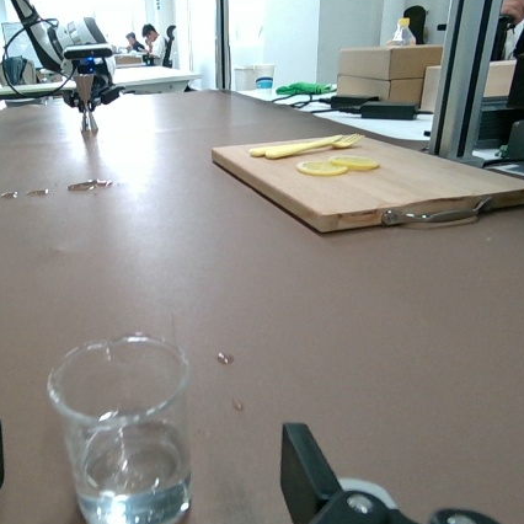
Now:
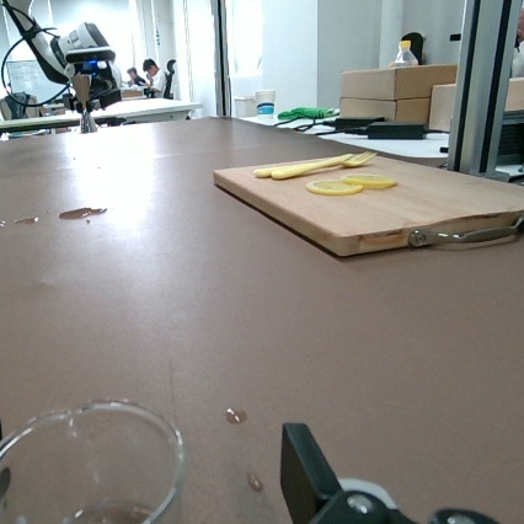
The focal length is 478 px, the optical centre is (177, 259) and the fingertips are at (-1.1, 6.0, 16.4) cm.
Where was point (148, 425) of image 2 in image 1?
[165, 352]
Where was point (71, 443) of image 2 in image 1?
[109, 365]
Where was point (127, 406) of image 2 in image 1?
[148, 339]
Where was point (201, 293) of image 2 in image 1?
[198, 262]
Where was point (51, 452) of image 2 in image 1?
[94, 373]
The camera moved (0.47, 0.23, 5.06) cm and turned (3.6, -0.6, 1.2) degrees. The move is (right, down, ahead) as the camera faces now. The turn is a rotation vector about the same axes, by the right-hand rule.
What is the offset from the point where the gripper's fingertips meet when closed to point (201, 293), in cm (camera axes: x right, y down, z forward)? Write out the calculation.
Match in image 1: (198, 262)
Lens distortion: small
With the camera's turn undone = (198, 262) rotated by (-3.6, 0.6, -1.2) degrees = (203, 292)
Shift in x = 203 - 201 = 2 px, too small to triangulate
Depth by eye ≈ 33.4 cm
Right of the camera = (x - centre x) × depth / focal length = (201 - 177) × 33.4 / 478 = 1.7 cm
Down from the camera = (y - centre y) × depth / focal length = (293 - 259) × 33.4 / 478 = 2.4 cm
From the fingertips = (right, down, depth) - fingertips = (1.7, 2.4, 33.4) - (-1.1, 6.0, 16.4) = (2.8, -3.6, 17.0) cm
Is that point where the fingertips would close? no
